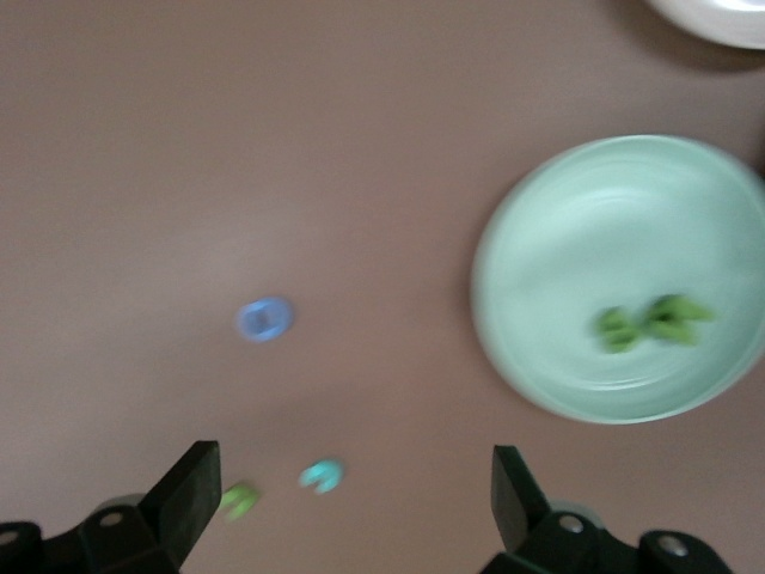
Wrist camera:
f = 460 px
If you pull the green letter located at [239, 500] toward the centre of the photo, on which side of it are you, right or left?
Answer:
Right.
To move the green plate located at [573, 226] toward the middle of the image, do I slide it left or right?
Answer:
Left.
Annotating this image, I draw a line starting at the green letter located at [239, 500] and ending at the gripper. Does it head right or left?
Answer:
Right.
